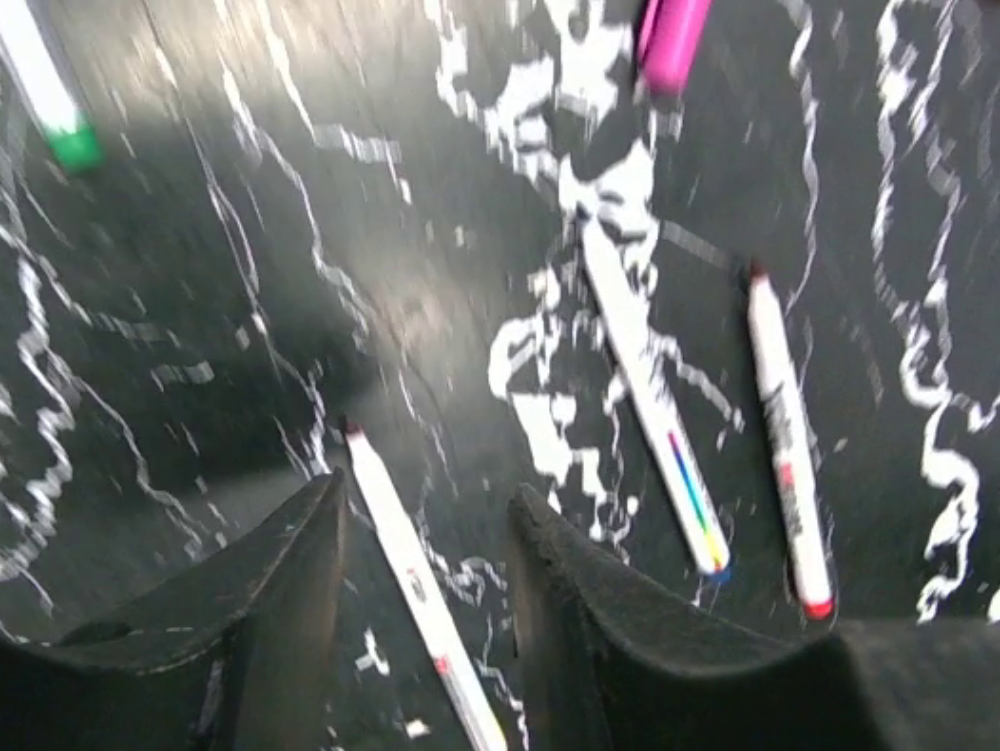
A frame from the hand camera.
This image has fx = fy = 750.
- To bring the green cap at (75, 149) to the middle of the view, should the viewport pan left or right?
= left
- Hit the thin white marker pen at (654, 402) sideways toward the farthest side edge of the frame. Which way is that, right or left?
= left
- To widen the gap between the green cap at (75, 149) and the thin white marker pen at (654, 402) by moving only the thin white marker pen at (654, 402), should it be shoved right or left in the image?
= right
